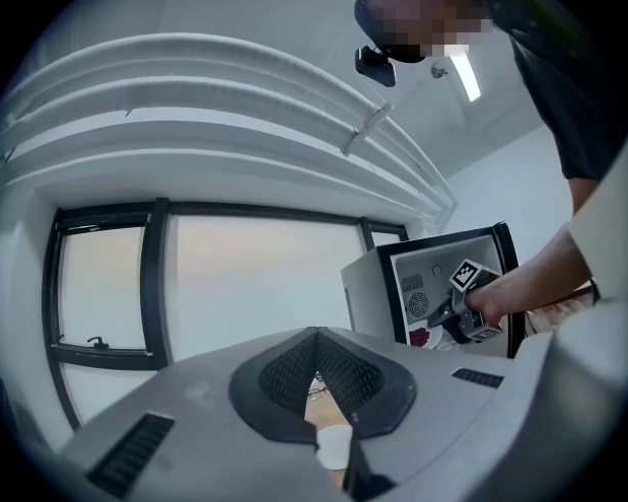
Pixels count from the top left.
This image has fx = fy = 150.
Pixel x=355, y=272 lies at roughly 40.8 cm from the camera.
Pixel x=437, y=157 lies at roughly 210.6 cm from the camera.
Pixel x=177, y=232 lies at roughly 72.8 cm from the camera.
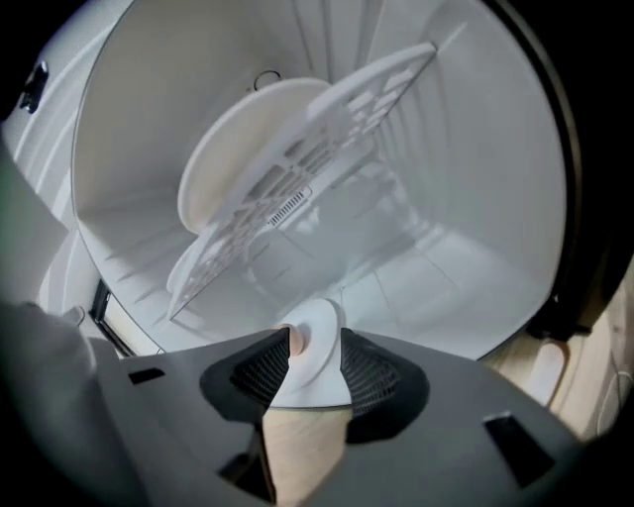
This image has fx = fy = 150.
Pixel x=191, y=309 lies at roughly 18.2 cm from the camera.
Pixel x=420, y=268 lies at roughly 16.2 cm from the camera.
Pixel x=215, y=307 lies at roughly 21.5 cm from the camera.
